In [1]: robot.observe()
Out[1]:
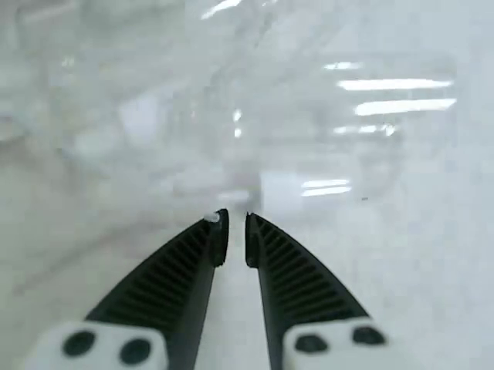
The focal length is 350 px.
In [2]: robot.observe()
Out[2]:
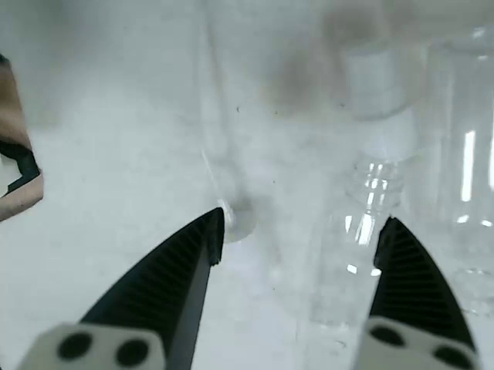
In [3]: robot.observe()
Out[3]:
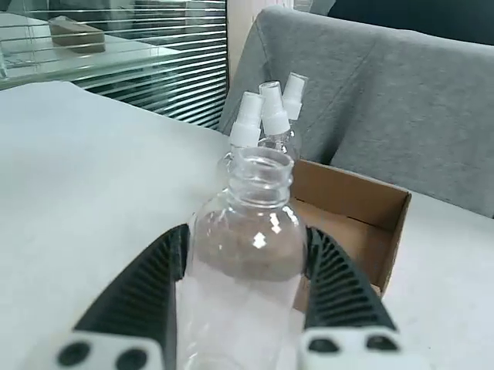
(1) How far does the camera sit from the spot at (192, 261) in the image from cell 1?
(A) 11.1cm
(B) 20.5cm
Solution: (A)
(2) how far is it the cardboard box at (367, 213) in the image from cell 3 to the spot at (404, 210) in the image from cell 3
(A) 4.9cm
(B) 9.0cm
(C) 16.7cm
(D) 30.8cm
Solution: (A)
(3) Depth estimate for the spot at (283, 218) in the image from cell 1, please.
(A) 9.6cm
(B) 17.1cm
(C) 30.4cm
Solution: (B)
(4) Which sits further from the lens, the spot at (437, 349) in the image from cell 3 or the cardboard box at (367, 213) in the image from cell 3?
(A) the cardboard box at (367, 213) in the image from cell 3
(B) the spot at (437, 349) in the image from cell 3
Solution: (A)
